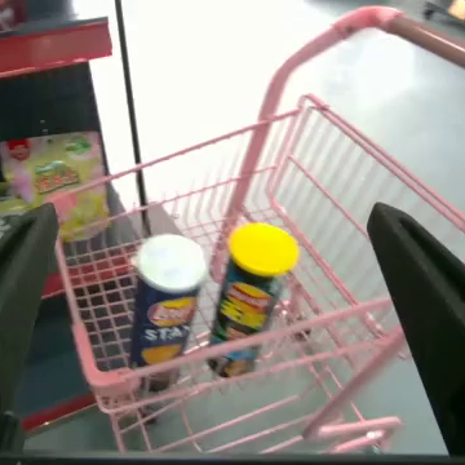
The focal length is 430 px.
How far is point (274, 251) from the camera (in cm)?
38.7
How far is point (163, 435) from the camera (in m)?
0.994
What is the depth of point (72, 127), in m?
0.893
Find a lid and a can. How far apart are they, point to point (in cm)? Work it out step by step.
Lid: at (261, 244), depth ≈ 39.2 cm
Can: at (172, 266), depth ≈ 36.9 cm
Offset in the image plane ≈ 8.4 cm
Depth offset = 39.2 - 36.9 = 2.3 cm
Total distance = sqrt(offset in the image plane^2 + depth offset^2) = sqrt(8.4^2 + 2.3^2) = 8.7 cm
